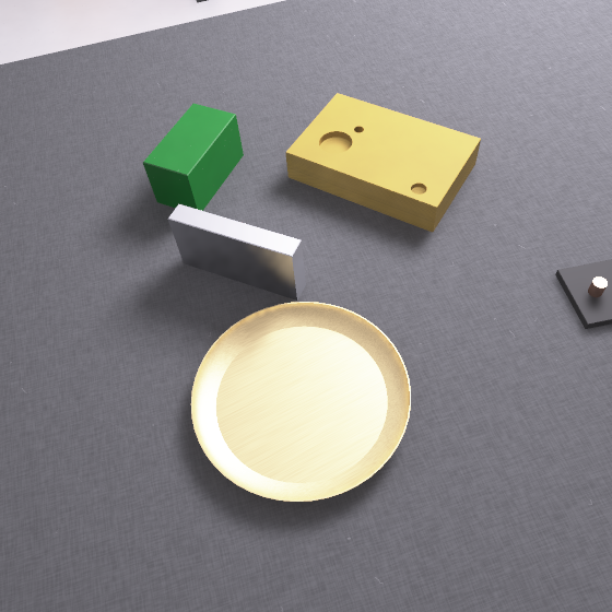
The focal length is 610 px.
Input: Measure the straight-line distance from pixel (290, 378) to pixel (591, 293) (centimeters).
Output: Around 29.5 cm
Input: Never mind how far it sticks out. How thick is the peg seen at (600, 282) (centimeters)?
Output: Around 1.3 cm
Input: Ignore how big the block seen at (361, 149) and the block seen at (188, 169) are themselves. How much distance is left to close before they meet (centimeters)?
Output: Around 6.6 cm
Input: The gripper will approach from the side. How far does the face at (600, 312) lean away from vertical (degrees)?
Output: Around 90 deg
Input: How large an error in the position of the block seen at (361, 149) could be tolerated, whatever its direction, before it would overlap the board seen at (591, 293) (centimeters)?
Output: Around 12.8 cm
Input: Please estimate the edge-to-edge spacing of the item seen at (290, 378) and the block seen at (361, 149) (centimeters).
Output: Around 13.9 cm
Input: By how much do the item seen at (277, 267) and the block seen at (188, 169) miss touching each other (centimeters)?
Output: Around 4.8 cm
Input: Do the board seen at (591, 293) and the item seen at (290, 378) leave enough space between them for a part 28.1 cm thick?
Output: No
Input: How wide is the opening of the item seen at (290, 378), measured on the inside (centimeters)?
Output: Around 18.9 cm
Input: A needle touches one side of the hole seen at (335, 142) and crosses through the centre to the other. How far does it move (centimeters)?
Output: Around 3.7 cm
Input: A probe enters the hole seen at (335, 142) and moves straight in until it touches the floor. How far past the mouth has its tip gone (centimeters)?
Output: Around 0.8 cm
